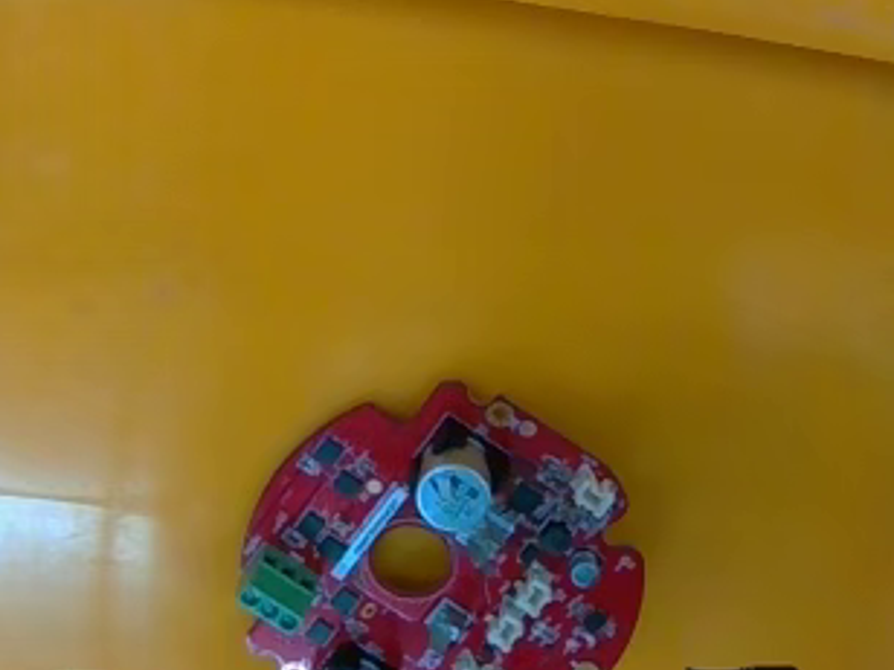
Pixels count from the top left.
<question>How wide is the green connector from the gripper's point of view, in inches?</question>
<answer>0.7 inches</answer>
<question>What's the distance to the green connector from the camera position, in inches?</question>
<answer>10.2 inches</answer>
<question>Report the point-to-point distance between the circuit board at (526, 604) and the green connector at (285, 593). In inches, please.</question>
<answer>2.2 inches</answer>
